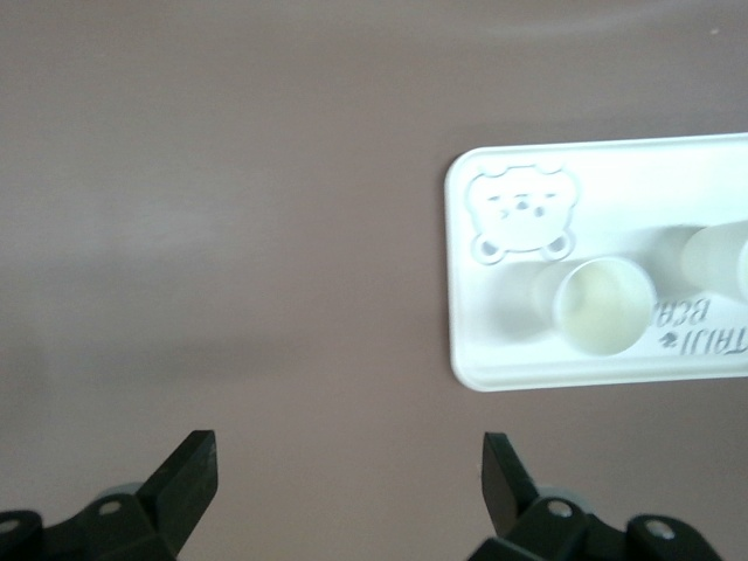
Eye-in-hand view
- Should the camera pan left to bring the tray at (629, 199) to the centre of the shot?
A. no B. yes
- A
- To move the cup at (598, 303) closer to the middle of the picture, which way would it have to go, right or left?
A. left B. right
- A
